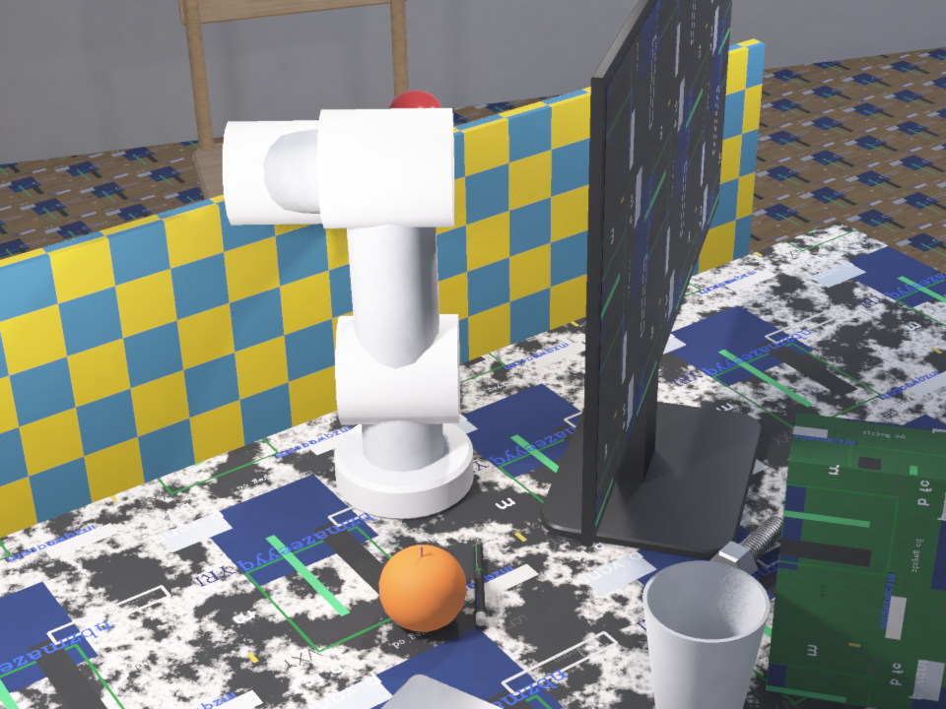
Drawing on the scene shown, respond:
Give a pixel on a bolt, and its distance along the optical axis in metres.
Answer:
(751, 546), 1.364 metres

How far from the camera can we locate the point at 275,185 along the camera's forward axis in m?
1.434

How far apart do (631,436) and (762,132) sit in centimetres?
308.7

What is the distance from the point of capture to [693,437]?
1.525 m

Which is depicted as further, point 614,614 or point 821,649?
point 614,614

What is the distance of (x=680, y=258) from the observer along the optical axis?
1.431m

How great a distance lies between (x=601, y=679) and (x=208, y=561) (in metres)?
0.357

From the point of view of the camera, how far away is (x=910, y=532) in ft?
3.752

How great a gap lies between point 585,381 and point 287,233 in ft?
2.047

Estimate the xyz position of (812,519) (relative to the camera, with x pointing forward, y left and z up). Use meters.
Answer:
(1.158, -0.239, -0.116)

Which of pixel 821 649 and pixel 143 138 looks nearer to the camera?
pixel 821 649

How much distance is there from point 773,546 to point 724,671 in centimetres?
25.9

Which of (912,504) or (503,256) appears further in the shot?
(503,256)

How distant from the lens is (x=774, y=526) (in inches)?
54.60

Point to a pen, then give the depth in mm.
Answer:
[479,585], 1351 mm

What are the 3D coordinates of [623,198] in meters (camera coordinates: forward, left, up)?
(1.115, -0.102, 0.106)

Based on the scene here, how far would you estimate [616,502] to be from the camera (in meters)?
1.441

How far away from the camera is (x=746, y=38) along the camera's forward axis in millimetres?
4557

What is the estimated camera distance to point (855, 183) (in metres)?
3.981
